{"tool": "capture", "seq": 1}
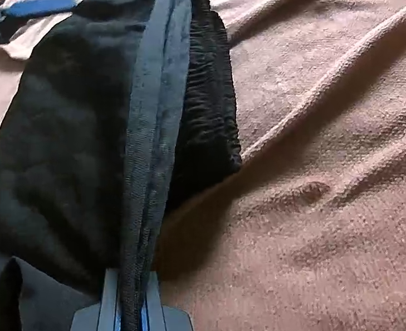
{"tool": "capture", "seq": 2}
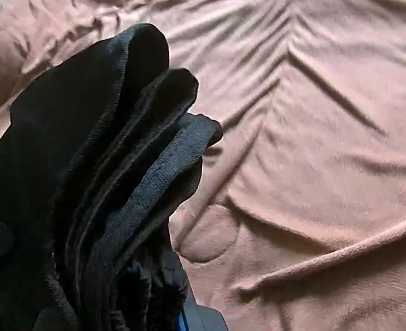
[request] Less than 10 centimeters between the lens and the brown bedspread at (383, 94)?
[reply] No
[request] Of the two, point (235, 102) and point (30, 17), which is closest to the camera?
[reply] Point (235, 102)
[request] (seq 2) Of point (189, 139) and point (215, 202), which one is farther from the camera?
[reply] Point (215, 202)
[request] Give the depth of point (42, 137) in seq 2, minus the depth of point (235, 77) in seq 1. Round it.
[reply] -10 centimeters
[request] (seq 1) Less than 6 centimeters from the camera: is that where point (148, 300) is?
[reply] No
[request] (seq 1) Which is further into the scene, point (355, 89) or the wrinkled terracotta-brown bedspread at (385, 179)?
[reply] Point (355, 89)
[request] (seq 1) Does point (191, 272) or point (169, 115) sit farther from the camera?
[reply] Point (191, 272)
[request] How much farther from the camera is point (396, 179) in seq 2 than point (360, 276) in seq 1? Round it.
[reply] 10 centimeters
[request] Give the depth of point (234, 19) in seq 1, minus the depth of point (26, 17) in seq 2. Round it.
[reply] -35 centimeters
